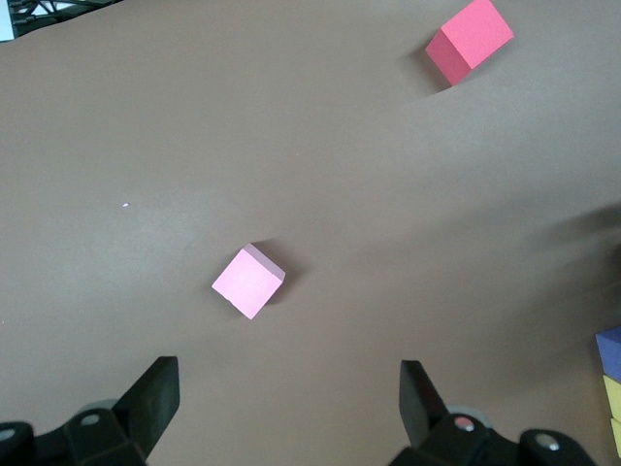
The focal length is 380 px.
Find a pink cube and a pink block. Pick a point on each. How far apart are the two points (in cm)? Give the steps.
Pink cube: at (477, 31), depth ≈ 41.9 cm
Pink block: at (250, 279), depth ≈ 44.2 cm
Difference across the image ≈ 38.1 cm
Depth difference = 44.2 - 41.9 = 2.3 cm
Straight-line distance = √(difference across the image² + depth difference²) = √(38.1² + 2.3²) = 38.2 cm
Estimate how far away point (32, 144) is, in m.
0.49
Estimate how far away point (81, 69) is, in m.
0.48
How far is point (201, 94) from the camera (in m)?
0.48
